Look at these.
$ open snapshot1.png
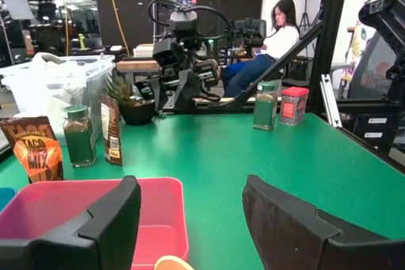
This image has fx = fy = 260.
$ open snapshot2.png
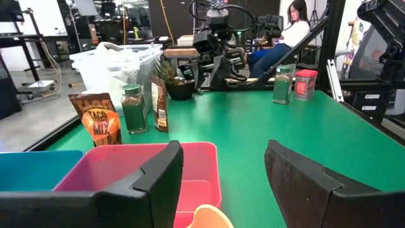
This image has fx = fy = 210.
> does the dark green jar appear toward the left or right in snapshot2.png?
left
